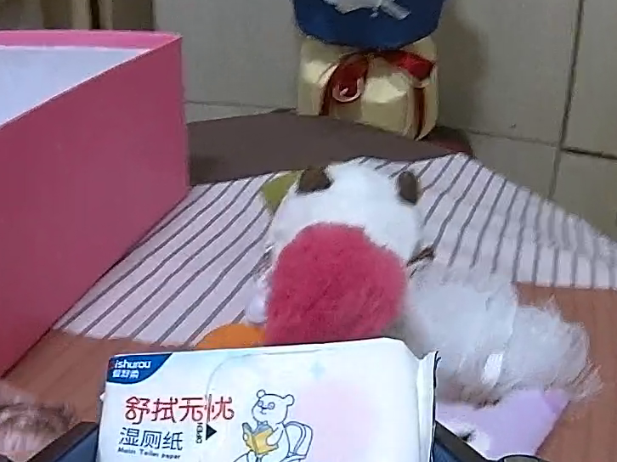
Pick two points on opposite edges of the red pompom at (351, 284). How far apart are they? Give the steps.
Real size ≈ 5.1 cm
Opposite edges: (271, 284), (406, 284)
Apparent size = 406 − 271 = 135 px
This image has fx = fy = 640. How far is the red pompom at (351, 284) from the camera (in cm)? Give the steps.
Distance from the camera = focal length × real size / apparent size = 640 × 5.1 / 135 = 24.2 cm
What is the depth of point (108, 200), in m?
0.33
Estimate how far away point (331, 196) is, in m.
0.28
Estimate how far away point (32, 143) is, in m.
0.26
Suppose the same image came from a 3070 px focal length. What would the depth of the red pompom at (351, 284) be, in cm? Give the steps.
Distance from the camera = focal length × real size / apparent size = 3070 × 5.1 / 135 = 116.0 cm
